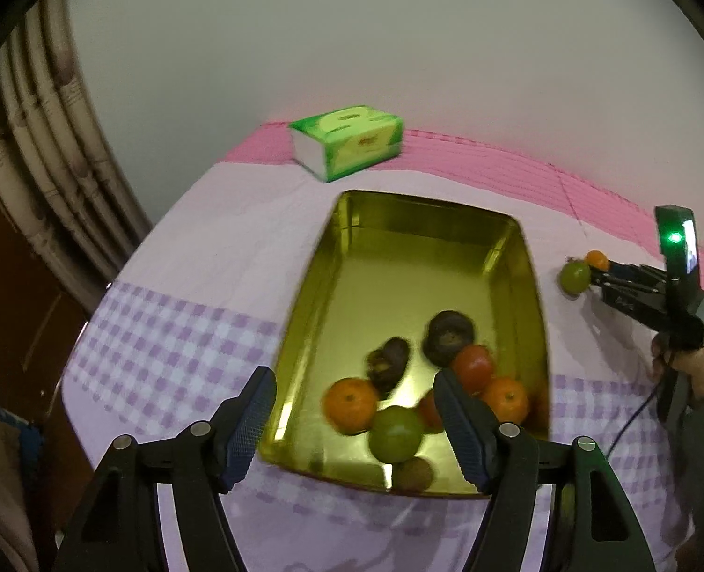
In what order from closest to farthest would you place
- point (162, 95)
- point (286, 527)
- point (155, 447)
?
1. point (155, 447)
2. point (286, 527)
3. point (162, 95)

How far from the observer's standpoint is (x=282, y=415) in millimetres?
183

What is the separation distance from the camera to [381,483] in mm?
156

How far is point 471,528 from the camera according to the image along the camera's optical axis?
0.130m

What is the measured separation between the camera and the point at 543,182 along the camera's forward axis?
1.184 ft

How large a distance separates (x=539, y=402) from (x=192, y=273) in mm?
326

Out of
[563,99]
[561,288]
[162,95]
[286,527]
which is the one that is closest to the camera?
[286,527]

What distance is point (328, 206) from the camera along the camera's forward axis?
0.321 metres

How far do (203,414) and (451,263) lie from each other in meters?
0.254

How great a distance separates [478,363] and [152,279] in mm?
325

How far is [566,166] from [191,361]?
2.045 feet

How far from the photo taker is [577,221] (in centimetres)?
31.1

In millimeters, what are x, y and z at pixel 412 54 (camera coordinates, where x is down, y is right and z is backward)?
(-366, 94, -338)

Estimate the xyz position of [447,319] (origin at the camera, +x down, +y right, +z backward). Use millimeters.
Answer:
(23, 69, -198)

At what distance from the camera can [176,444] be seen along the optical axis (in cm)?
6.1

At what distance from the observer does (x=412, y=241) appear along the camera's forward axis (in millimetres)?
282

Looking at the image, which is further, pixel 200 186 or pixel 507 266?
pixel 200 186

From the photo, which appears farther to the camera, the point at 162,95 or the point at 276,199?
the point at 162,95

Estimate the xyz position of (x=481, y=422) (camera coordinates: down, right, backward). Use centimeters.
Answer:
(4.1, 4.0, -7.4)

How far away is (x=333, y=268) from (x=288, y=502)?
196mm

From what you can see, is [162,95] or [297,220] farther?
[162,95]

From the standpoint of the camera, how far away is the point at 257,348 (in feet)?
0.711

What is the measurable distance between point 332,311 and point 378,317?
1.51 inches
